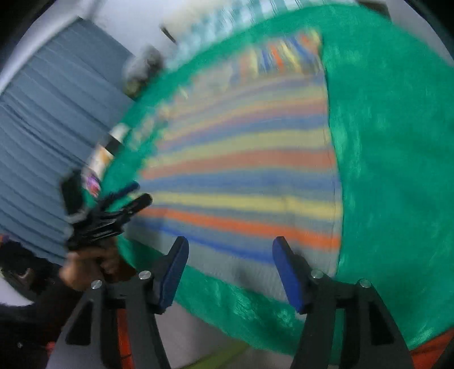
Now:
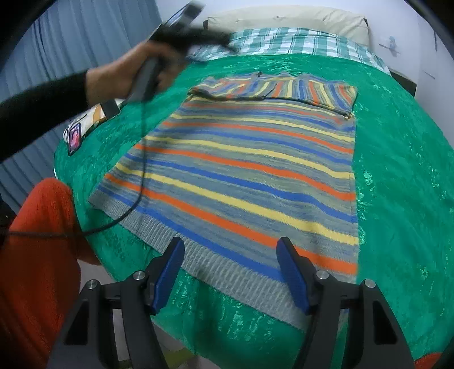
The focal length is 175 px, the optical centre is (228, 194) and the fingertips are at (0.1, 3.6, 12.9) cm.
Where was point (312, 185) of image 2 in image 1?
[289, 159]
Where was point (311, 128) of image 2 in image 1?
[281, 97]
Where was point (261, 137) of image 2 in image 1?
[237, 127]
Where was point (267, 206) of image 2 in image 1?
[249, 196]
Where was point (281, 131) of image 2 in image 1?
[254, 113]
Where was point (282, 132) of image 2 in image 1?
[255, 113]
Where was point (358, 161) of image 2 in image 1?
[334, 115]
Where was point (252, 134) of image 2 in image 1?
[229, 127]
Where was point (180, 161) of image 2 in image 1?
[176, 176]
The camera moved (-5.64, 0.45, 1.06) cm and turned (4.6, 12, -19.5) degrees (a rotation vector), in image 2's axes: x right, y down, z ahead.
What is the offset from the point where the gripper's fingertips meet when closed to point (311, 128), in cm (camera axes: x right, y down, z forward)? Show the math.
In image 1: (281, 97)
Lens distortion: significant, but it mostly cancels in the depth
Without the rotation = (281, 97) rotated by (-4.6, -12, 19.5) degrees = (266, 134)
Parallax in x = 266 - 311 = -45 px
Pixels from centre = 266 - 228 = 38 px
Depth = (focal length * move right - pixels from centre * move ahead) / parallax = (175 * (-5.64) - 38 * 1.06) / (-45) = (-987 - 40.28) / (-45) = -1027.28 / (-45) = 22.8 cm
Right of the camera ~ 12.4 cm
Down from the camera ~ -10.0 cm
From the fingertips = (right, down, depth) - fingertips = (12.4, -10.0, 22.8) - (0.1, 3.6, 12.9) = (12.3, -13.6, 9.9) cm
Between the fingers? no
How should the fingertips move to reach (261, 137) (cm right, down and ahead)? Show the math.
In image 1: (237, 127)
Lens distortion: small
Without the rotation = (237, 127) rotated by (-4.6, -12, 19.5) degrees = (220, 143)
Parallax in x = 220 - 261 = -41 px
Pixels from centre = 220 - 228 = -8 px
Depth = (focal length * move right - pixels from centre * move ahead) / parallax = (175 * (-5.64) - (-8) * 1.06) / (-41) = (-987 - (-8.48)) / (-41) = -978.52 / (-41) = 23.9 cm
Right of the camera ~ 4.7 cm
Down from the camera ~ -8.2 cm
From the fingertips = (right, down, depth) - fingertips = (4.7, -8.2, 23.9) - (0.1, 3.6, 12.9) = (4.6, -11.8, 11.0) cm
Between the fingers? no
